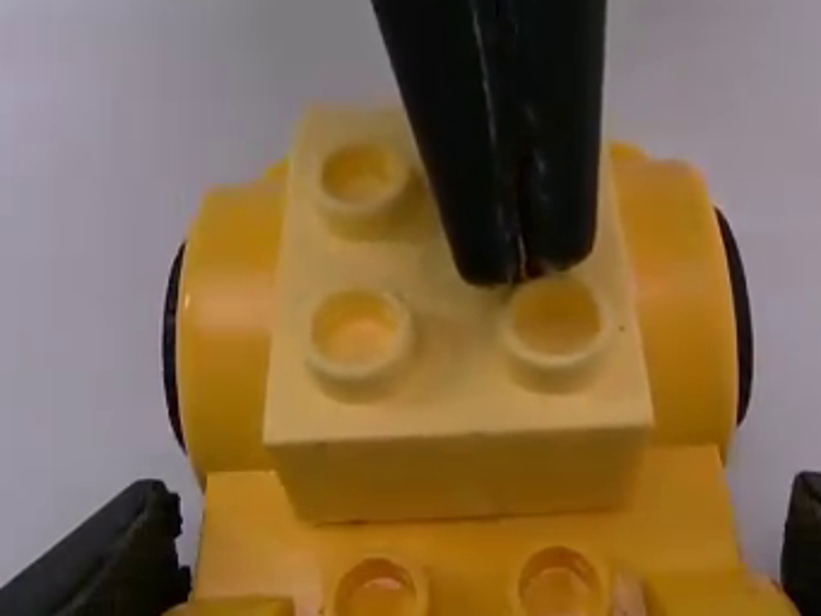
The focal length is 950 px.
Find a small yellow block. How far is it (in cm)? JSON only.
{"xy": [432, 395], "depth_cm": 7.8}
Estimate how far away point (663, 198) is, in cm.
9.9
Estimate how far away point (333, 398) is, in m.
0.08
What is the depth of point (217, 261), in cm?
9.6
